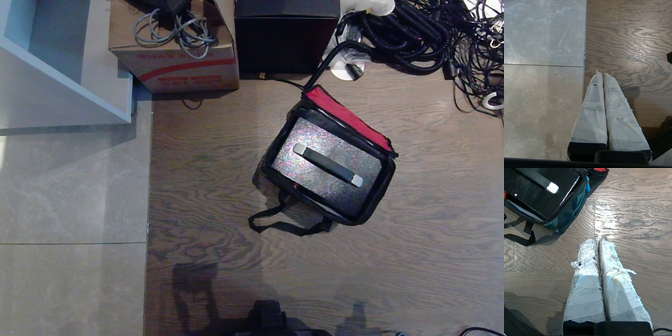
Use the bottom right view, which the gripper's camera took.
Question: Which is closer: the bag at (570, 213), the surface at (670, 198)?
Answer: bag at (570, 213)

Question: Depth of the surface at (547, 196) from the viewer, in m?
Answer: 0.476

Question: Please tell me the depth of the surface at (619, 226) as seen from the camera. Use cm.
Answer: 61.8

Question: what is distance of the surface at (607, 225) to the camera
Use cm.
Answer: 61.9

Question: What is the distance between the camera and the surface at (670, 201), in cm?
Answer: 62.9

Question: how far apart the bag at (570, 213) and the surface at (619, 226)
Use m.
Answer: 0.194

